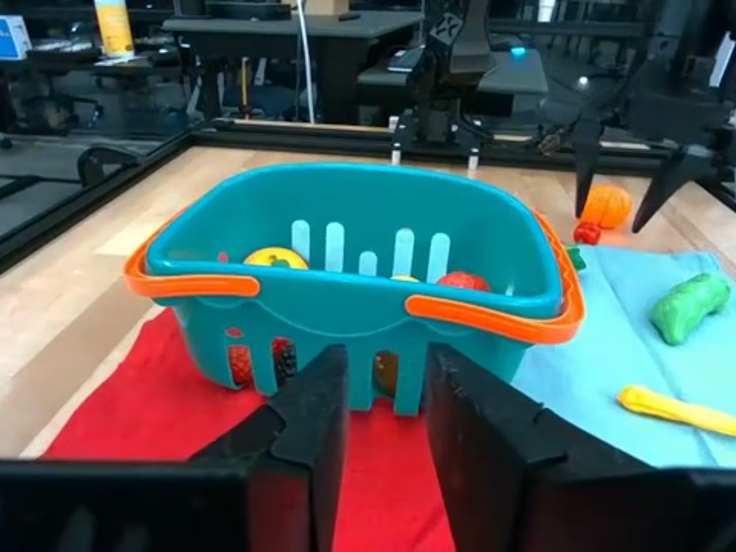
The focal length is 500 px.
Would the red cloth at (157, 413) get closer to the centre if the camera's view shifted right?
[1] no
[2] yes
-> 1
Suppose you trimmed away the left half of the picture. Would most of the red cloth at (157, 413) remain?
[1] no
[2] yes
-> 1
